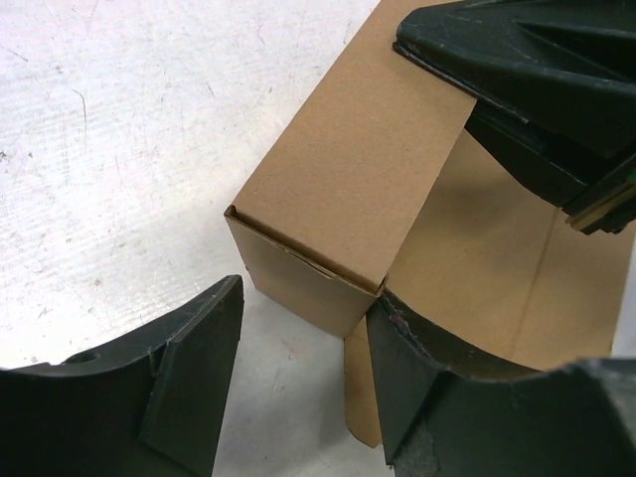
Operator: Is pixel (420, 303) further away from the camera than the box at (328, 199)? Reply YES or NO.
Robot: YES
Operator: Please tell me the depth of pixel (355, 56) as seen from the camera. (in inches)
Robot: Maybe 5.2 in.
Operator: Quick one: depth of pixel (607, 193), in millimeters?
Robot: It's about 125 mm away.
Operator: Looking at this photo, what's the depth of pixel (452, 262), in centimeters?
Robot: Roughly 22.5 cm from the viewpoint.
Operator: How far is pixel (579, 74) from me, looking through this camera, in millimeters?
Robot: Close to 114 mm.
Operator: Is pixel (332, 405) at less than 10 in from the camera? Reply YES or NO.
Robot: YES
